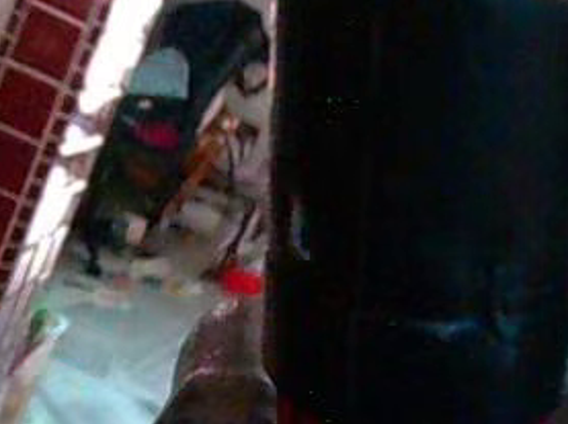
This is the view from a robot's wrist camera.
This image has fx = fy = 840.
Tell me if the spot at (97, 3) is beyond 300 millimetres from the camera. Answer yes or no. yes
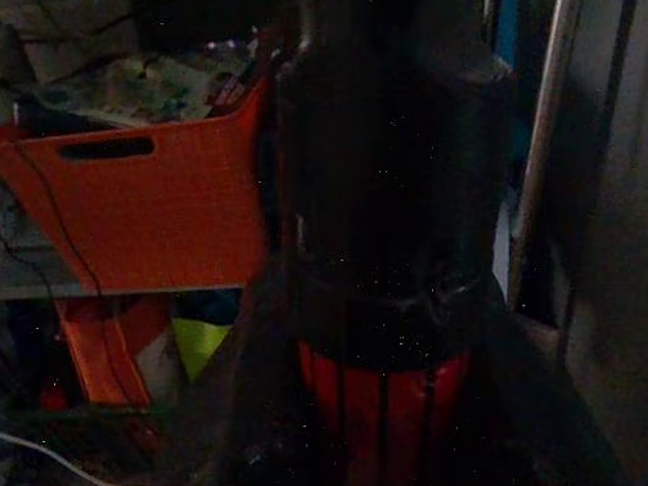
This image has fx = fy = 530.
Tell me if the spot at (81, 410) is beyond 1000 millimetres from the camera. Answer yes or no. no
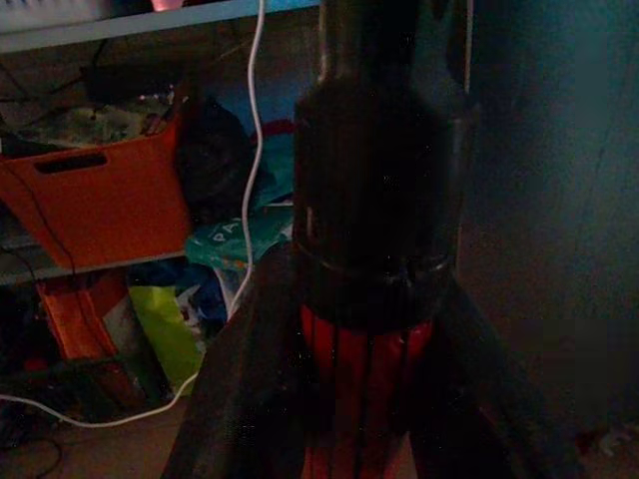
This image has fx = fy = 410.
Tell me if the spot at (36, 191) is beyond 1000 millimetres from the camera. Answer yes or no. no
